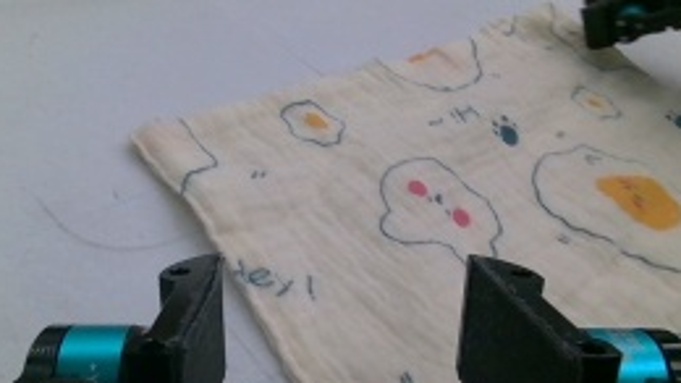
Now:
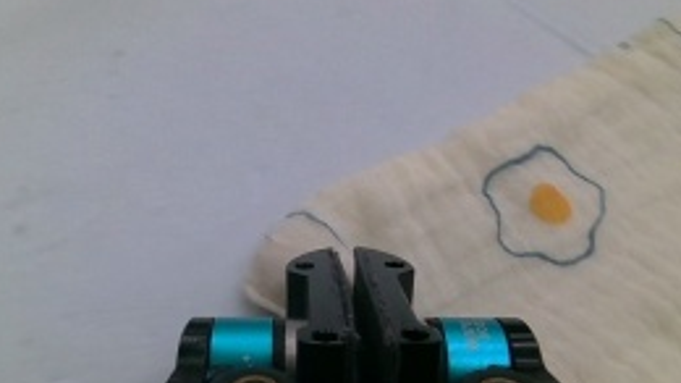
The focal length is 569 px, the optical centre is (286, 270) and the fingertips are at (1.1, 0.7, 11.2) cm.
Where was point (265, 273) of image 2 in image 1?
[150, 143]
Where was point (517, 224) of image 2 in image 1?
[299, 127]
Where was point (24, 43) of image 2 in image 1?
out of view
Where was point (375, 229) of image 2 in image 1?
[220, 131]
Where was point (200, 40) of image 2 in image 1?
[96, 35]
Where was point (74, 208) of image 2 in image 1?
[3, 105]
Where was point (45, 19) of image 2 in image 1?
out of view
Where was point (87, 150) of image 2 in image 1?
[13, 79]
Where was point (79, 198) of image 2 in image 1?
[7, 100]
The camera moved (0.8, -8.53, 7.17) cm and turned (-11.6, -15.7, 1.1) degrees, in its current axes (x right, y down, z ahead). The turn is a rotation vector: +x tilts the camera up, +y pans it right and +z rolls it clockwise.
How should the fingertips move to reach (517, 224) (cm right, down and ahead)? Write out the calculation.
Match in image 1: (299, 127)
Lens distortion: small
Without the rotation = (299, 127) rotated by (11.6, 15.7, -1.1) degrees = (464, -17)
Parallax in y = -17 − 224 = -241 px
Pixels from centre = -17 − 270 = -287 px
Depth = (focal length × move down − pixels from centre × move ahead) / parallax = (569 × (-8.53) − (-287) × 7.17) / (-241) = (-4853.57 − (-2057.79)) / (-241) = -2795.78 / (-241) = 11.6 cm
Right of the camera = (x − centre x) × depth / focal length = (517 − 286) × 11.6 / 569 = 4.7 cm
Down from the camera = (y − centre y) × depth / focal length = (224 − 270) × 11.6 / 569 = -0.9 cm
From the fingertips = (right, down, depth) − fingertips = (4.7, -0.9, 11.6) − (1.1, 0.7, 11.2) = (3.6, -1.6, 0.4) cm
If I closed now, would that point be between the fingertips? maybe
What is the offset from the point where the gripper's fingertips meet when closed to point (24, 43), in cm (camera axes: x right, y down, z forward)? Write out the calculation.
Match in image 1: out of view, so can't triangulate
Estimated depth ≈ 16.7 cm
Right of the camera = (x − centre x) × depth / focal length = (24 − 286) × 16.7 / 569 = -7.7 cm
Down from the camera = (y − centre y) × depth / focal length = (43 − 270) × 16.7 / 569 = -6.7 cm
From the fingertips = (right, down, depth) − fingertips = (-7.7, -6.7, 16.7) − (1.1, 0.7, 11.2) = (-8.8, -7.4, 5.5) cm
If I closed now, would that point be between the fingertips? no
